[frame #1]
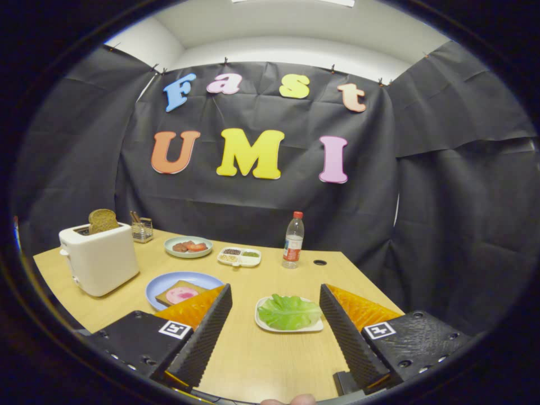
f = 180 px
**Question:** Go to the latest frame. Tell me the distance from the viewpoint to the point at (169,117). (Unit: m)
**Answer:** I'd estimate 0.907 m.

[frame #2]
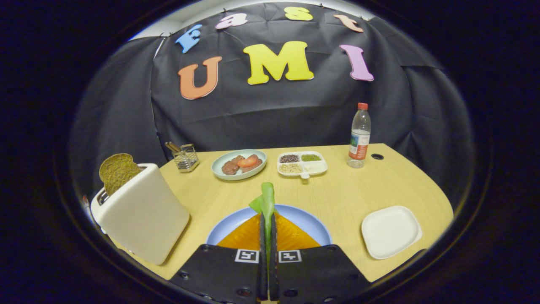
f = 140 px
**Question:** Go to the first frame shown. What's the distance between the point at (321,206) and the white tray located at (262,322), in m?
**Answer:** My estimate is 0.754 m.

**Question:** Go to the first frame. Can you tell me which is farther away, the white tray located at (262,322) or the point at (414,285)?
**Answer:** Farther: the point at (414,285)

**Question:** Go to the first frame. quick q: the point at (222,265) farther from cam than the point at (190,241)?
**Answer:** nope

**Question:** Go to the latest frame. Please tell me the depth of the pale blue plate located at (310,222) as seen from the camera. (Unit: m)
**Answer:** 0.204 m.

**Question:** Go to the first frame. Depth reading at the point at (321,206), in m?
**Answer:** Looks like 0.935 m.

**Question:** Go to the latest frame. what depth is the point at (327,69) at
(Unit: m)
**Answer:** It's about 0.531 m away.

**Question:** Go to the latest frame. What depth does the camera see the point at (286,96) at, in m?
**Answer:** Somewhere near 0.632 m.

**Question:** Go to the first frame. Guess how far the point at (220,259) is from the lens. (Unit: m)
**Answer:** Its depth is about 0.602 m.

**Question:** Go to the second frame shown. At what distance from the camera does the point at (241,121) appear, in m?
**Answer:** About 0.698 m from the camera.

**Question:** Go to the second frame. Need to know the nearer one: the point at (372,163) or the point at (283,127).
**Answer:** Pretty sure it's the point at (372,163).

